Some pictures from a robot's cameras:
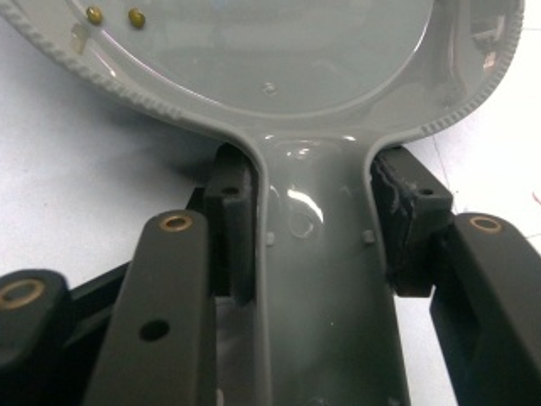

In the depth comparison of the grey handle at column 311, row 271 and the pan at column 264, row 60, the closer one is the grey handle.
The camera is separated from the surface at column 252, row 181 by 3.3 inches.
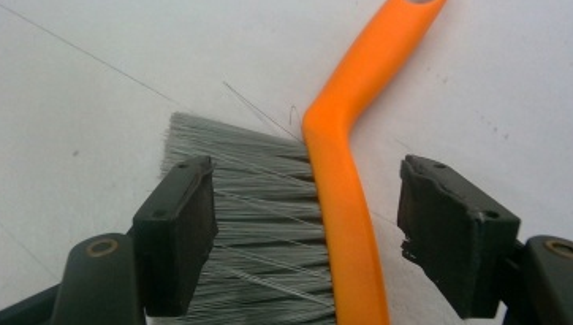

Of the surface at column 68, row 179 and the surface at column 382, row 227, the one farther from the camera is the surface at column 68, row 179.
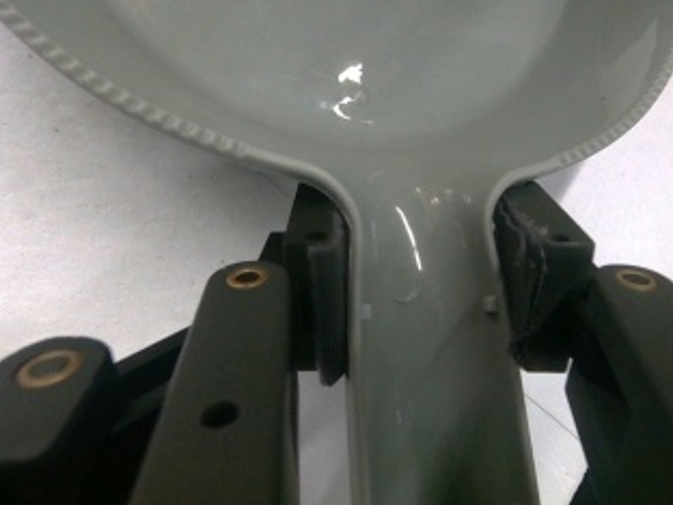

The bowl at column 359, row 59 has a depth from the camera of 4.6 inches.
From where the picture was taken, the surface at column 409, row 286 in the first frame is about 3.1 inches away.
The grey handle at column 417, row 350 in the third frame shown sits 3.4 inches from the camera.
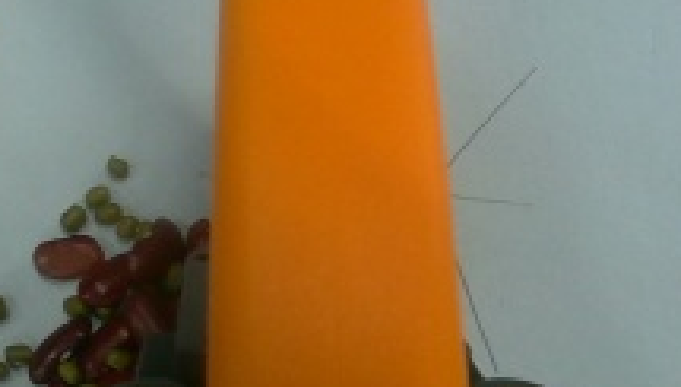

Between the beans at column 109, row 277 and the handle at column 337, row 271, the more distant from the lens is the beans.
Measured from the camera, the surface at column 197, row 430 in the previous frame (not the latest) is 2.0 inches away.
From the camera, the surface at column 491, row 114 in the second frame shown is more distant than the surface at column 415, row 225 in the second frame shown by 2.2 inches.
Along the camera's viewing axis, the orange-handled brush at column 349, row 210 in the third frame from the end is 5.1 inches out.
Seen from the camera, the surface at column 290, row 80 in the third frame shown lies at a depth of 4.4 inches.
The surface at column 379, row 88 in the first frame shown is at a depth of 4.6 inches.
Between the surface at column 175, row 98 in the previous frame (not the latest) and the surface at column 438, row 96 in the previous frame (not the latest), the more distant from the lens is the surface at column 438, row 96 in the previous frame (not the latest).
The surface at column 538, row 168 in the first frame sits 5.6 inches from the camera.
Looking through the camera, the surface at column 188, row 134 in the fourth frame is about 5.5 inches away.
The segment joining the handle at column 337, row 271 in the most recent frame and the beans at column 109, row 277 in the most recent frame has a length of 2.6 inches.
